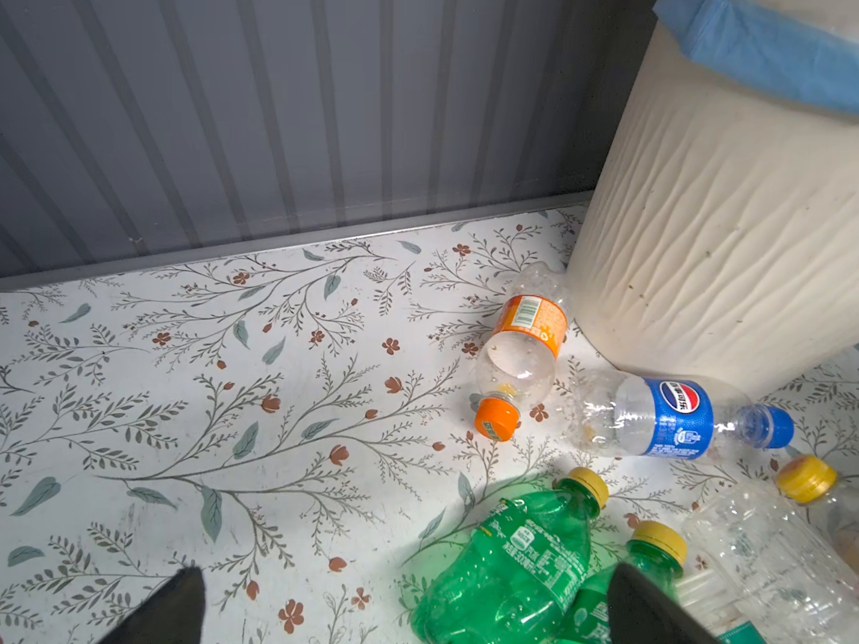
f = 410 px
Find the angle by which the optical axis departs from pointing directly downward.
39°
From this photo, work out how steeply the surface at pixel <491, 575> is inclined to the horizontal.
16°
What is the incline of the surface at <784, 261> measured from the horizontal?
89°
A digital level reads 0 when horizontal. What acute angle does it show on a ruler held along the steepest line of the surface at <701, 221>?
85°
